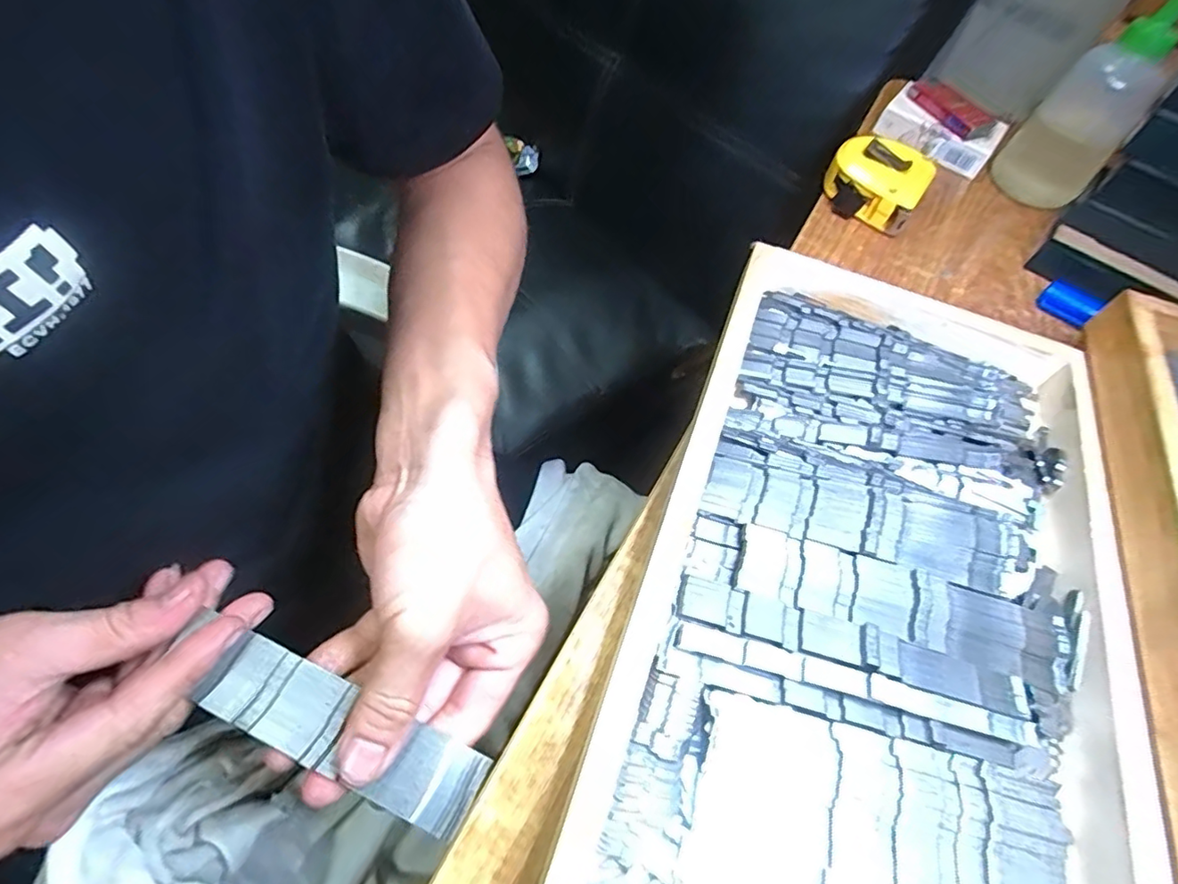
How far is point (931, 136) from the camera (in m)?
0.445
